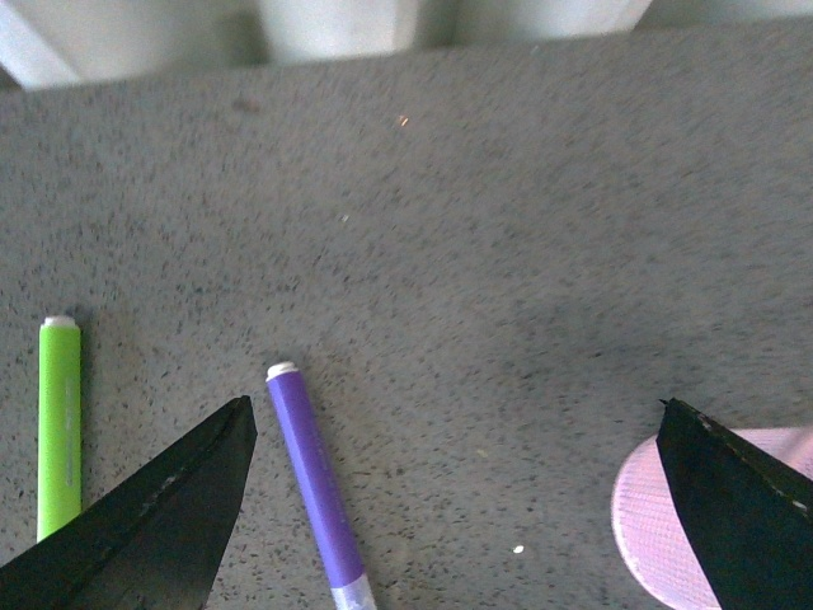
- Relative to the gripper's current aim, how far over and up or down is the green marker, in mm?
- Left 155 millimetres, down 86 millimetres
- In the tool frame, what's the up-or-down component of the offset to the purple pen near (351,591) from the tool axis, in mm?
- Down 132 millimetres
- Does the purple pen lie on the left-hand or right-hand side of the gripper?
- Left
- How far is the green marker in front of your fingers, counting only the direction they point, in mm?
- 79 millimetres
- how far do the fingers have to go forward to get to the purple pen
I need it in mm.
- 44 millimetres
